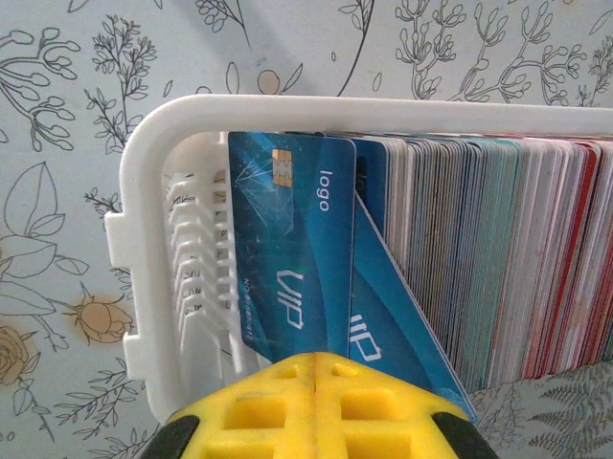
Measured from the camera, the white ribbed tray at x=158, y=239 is 96 mm away.
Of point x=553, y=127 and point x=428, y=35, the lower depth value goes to point x=553, y=127.
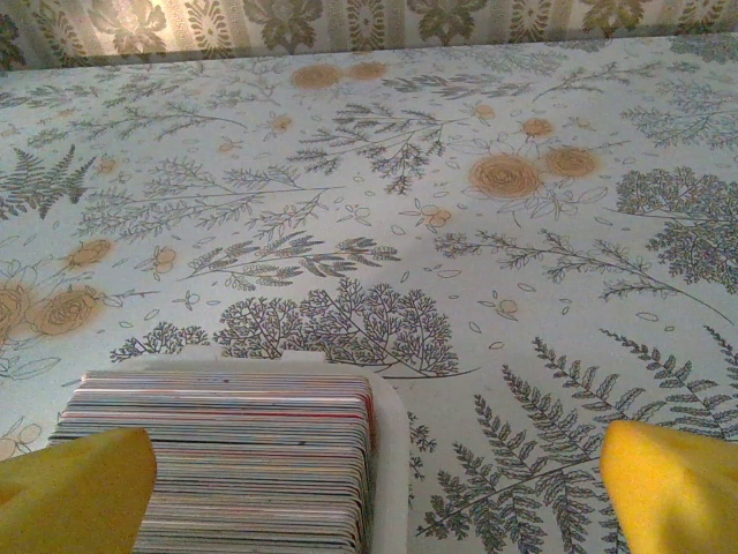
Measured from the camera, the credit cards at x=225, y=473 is 109 mm away.
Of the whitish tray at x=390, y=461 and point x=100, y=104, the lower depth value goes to the whitish tray at x=390, y=461.
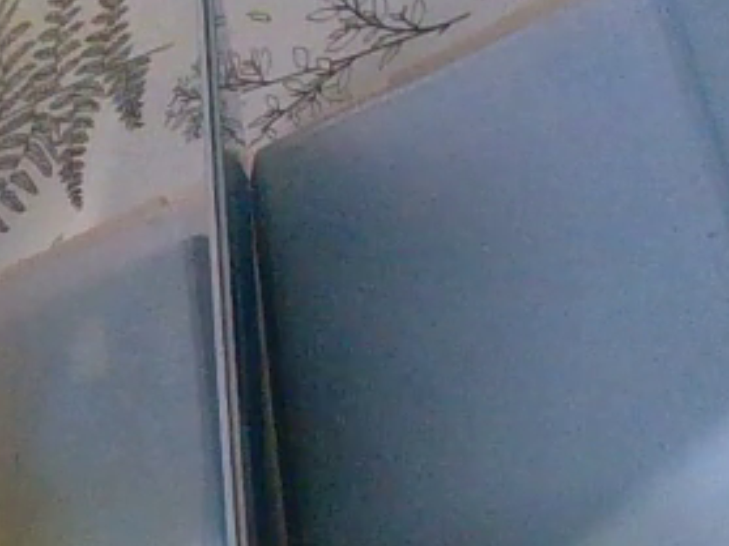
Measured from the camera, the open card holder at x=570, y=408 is 111 mm away.
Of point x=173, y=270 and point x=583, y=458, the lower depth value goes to point x=583, y=458.
